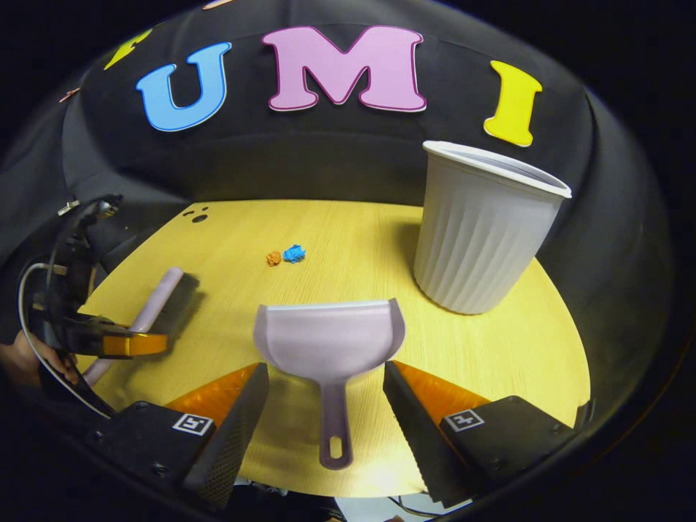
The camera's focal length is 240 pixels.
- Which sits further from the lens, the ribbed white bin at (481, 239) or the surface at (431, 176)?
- The surface at (431, 176).
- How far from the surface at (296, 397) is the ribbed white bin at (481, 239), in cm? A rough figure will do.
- 31cm.
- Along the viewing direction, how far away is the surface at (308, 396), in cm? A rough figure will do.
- 23cm.
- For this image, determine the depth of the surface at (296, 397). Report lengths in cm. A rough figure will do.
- 23cm.
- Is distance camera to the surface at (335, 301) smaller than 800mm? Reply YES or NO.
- YES.
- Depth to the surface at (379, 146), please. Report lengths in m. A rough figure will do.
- 0.56m.
